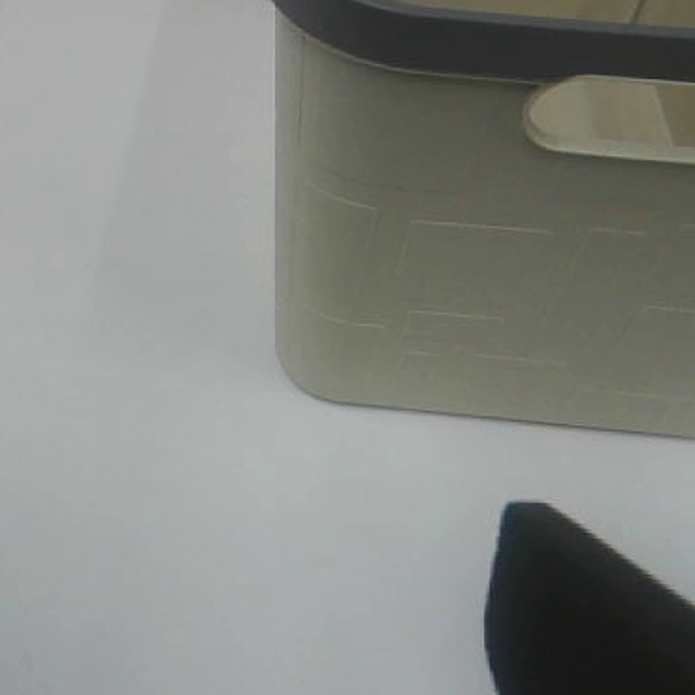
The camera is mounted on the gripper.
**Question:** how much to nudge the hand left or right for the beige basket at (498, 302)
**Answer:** Right 10.6 cm

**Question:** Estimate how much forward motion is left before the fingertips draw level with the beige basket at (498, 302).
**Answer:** 21.6 cm

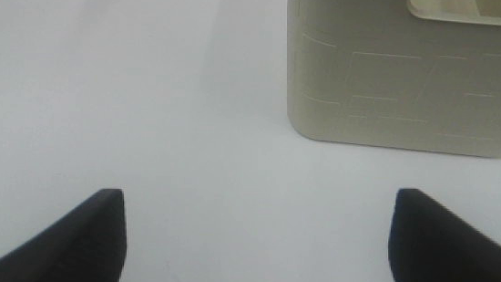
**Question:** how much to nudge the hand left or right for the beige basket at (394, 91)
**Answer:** Right 10.6 cm

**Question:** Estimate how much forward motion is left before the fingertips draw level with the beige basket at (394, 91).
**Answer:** 21.6 cm

